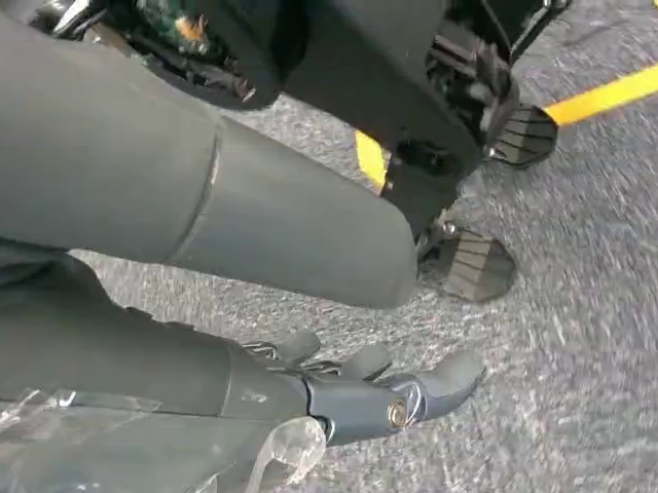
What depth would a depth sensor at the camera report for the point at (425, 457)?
64.0cm
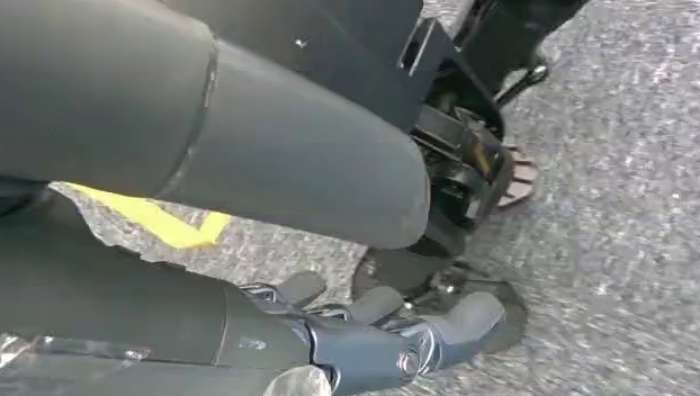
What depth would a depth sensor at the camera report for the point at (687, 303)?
58.9cm
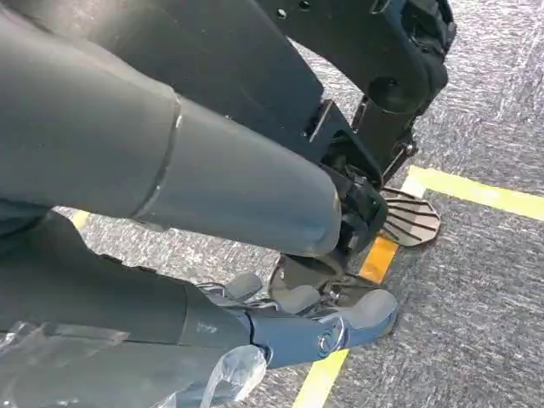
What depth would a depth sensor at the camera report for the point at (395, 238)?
68.1cm
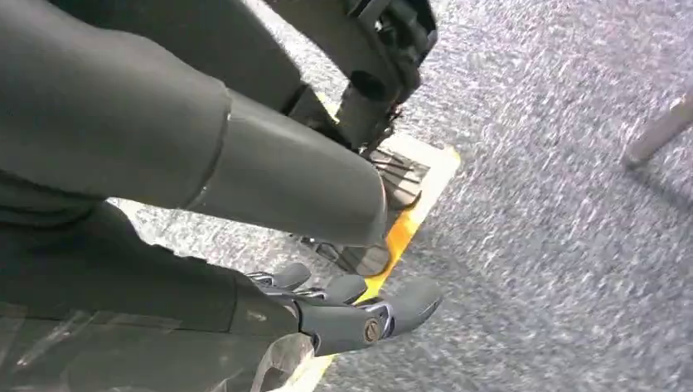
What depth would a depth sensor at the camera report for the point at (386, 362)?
68.5cm
